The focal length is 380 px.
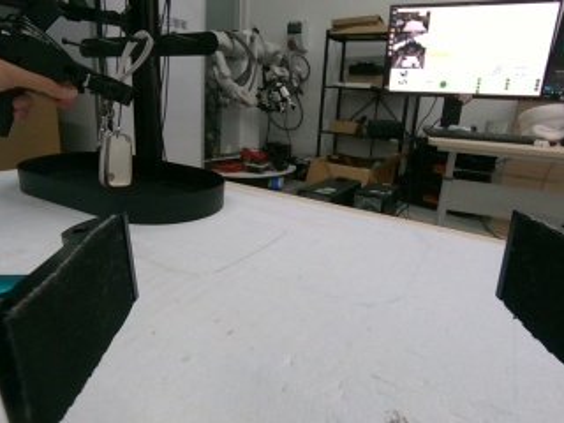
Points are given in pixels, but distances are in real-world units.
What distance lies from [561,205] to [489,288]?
66.23 inches

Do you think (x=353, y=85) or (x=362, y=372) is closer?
(x=362, y=372)

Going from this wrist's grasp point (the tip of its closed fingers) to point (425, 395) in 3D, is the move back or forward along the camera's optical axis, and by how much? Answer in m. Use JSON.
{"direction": "forward", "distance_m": 0.076}

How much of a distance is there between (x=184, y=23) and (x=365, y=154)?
180.8cm

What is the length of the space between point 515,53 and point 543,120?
0.906ft

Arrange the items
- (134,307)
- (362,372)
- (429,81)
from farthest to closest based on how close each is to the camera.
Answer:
(429,81)
(134,307)
(362,372)

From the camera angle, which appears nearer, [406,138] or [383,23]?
[383,23]

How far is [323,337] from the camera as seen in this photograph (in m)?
0.228

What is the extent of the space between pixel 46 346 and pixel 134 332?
176 millimetres

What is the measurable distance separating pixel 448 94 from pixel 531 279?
1704 millimetres

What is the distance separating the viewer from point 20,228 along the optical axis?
36.0 centimetres

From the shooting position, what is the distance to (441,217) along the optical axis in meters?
1.756

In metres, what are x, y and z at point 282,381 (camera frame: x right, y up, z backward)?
(0.000, -0.086, -0.192)

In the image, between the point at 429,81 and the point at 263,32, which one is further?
the point at 263,32

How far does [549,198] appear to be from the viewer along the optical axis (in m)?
1.646

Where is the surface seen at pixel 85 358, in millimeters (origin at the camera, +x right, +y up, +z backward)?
(-38, -28, -72)

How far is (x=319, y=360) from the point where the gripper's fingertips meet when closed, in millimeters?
122

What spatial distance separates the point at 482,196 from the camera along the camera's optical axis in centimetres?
175.4

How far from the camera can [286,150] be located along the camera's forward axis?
135.17 inches

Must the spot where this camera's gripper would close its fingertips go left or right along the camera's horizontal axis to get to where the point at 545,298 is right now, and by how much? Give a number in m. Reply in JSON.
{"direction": "right", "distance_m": 0.048}

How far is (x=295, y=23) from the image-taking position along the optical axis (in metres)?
3.221

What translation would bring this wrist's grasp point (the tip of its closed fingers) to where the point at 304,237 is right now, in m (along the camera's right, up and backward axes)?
(0.015, -0.017, -0.270)

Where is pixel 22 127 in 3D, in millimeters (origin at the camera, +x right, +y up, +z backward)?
(-1170, 377, -1682)

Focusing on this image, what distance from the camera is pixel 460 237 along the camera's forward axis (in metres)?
0.405

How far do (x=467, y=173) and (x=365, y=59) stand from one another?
4.264 ft

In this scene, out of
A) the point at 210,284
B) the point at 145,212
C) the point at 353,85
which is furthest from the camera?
the point at 353,85

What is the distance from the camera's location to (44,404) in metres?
0.059
